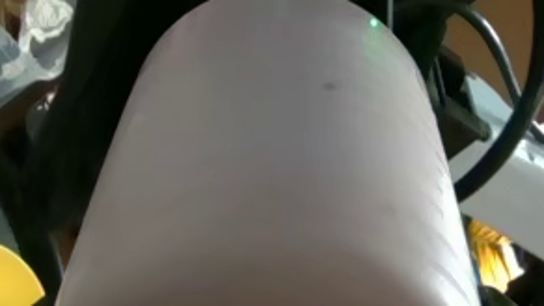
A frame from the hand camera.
From this vantage point, how far off is the point at (108,250)?
The depth is 8.4 centimetres.

Depth check: is the point at (207,101) in front of the point at (92,56) from the camera's point of view? Return a boolean.
True

Along the viewing direction, how far away is the point at (68,172)?
The depth is 14.3 centimetres.

